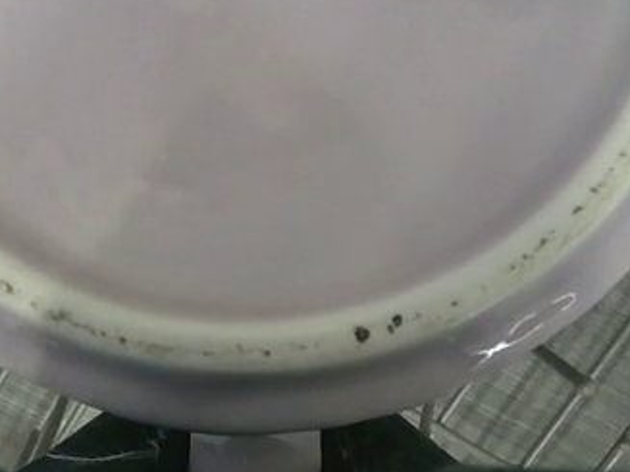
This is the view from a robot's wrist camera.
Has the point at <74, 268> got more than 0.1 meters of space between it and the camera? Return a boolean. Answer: false
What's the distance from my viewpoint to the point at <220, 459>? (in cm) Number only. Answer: 8.6
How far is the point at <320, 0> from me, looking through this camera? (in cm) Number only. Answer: 6.9
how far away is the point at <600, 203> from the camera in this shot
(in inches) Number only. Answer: 2.6
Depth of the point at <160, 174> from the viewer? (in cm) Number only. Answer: 6.7
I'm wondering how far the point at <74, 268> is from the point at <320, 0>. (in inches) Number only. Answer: 1.3
